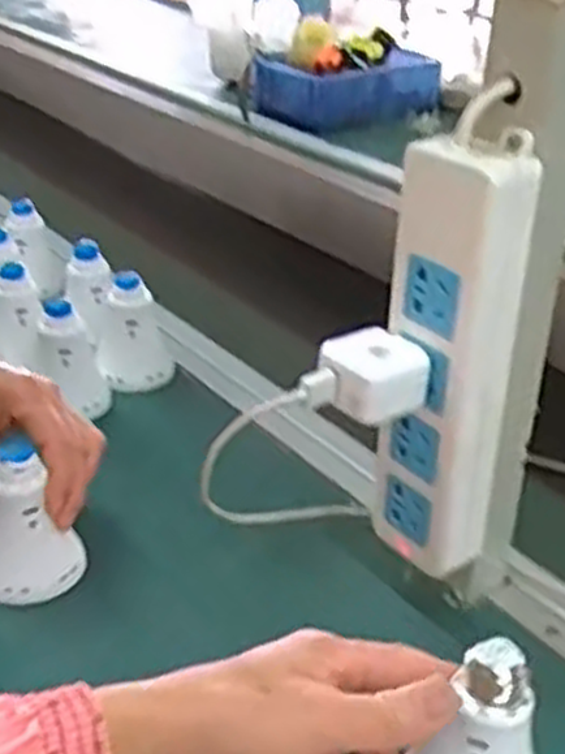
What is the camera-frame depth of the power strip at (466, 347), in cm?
50.9
